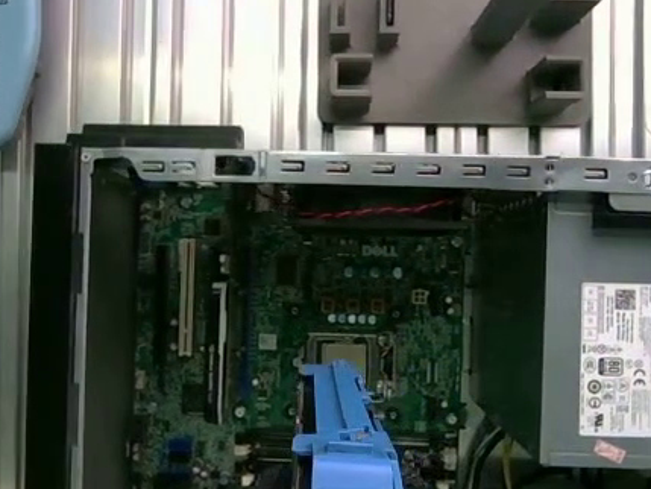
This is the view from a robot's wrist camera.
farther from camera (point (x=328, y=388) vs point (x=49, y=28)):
Point (x=49, y=28)
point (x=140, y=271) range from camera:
44.7 cm
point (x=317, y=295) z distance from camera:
44.5 cm
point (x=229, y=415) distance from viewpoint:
44.2 cm
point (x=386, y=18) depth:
43.8 cm
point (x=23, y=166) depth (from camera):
46.2 cm
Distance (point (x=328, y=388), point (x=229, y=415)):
25.1 cm
